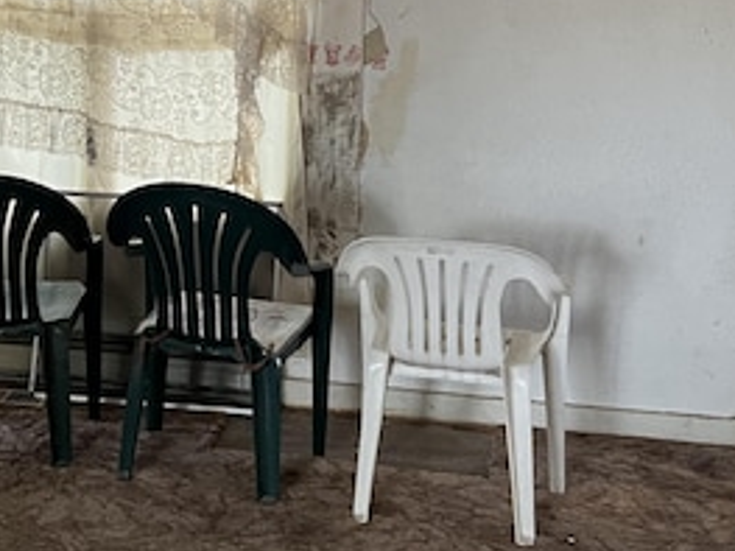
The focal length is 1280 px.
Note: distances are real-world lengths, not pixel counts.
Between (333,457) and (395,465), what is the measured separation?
178 millimetres

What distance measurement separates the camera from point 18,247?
134 inches

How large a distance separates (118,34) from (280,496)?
155 cm

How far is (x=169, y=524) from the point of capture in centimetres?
322

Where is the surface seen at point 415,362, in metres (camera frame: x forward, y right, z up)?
(3.33, 0.11, -0.22)

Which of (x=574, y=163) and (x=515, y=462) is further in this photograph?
(x=574, y=163)

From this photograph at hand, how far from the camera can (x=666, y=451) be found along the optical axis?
4.00 meters

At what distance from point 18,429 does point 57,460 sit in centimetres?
33

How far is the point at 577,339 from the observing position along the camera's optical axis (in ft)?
13.4

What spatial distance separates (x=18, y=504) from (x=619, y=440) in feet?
6.03

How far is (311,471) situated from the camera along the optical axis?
365 cm

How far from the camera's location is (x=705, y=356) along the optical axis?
406 centimetres

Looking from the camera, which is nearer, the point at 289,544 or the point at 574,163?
the point at 289,544

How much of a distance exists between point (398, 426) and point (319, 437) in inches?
15.3

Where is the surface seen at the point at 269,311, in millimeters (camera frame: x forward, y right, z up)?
(3635, -280, -102)

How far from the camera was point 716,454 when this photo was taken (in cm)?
401

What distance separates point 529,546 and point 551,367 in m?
0.49

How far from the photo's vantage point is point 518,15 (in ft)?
12.8

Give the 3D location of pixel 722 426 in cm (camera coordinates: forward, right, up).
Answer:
(409, 105, -44)

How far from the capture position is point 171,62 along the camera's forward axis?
13.0 ft

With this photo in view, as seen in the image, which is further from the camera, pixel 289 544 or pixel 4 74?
pixel 4 74
